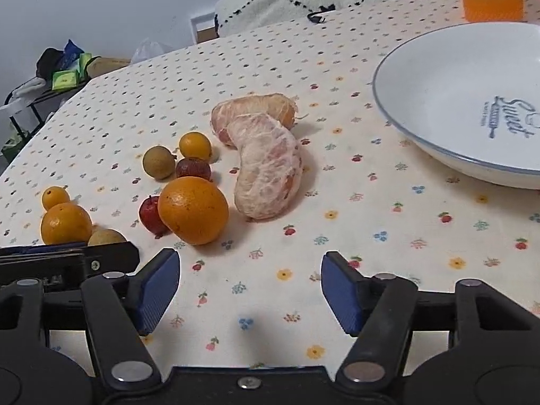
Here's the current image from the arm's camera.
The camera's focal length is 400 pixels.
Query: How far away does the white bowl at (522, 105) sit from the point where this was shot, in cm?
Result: Estimated at 23.5cm.
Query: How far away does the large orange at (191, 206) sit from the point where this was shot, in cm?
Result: Estimated at 21.8cm.
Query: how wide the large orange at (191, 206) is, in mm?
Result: It measures about 41mm.
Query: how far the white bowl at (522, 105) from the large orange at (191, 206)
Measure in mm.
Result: They're about 239mm apart.
